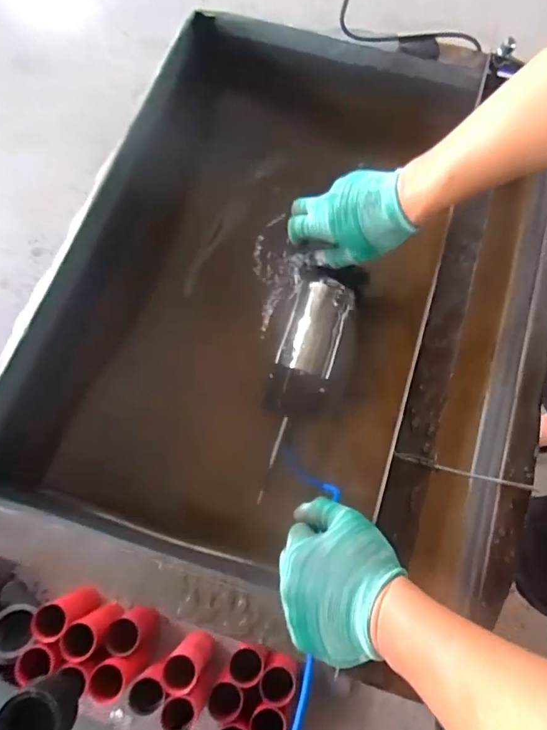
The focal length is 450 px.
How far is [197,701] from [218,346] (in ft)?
2.73

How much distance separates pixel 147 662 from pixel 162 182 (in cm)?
99.4

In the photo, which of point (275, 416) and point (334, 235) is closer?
point (334, 235)

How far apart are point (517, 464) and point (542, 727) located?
27.9 centimetres

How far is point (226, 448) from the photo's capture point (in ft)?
2.11

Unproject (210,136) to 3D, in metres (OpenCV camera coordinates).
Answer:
(-0.092, -0.366, 0.724)

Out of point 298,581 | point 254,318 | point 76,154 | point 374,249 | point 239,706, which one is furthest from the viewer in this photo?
point 76,154

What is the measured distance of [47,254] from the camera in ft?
4.81

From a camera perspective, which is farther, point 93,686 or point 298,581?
point 93,686

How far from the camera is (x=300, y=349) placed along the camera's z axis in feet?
2.04

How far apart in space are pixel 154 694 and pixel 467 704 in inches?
38.86

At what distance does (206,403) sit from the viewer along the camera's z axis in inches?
25.60

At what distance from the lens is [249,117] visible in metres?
0.72

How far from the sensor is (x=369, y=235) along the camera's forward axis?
0.46m

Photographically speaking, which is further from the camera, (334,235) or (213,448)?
(213,448)

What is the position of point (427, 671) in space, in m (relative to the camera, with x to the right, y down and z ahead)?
(0.104, 0.198, 0.297)

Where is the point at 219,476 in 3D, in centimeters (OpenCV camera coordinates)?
(-6.3, 14.5, 63.3)

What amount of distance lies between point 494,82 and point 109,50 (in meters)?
1.52

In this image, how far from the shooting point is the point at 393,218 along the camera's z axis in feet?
1.47

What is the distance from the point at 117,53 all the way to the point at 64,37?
185 mm

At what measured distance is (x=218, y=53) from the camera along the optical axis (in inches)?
26.17

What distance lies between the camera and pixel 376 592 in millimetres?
362

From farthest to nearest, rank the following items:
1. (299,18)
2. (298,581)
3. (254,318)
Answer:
1. (299,18)
2. (254,318)
3. (298,581)
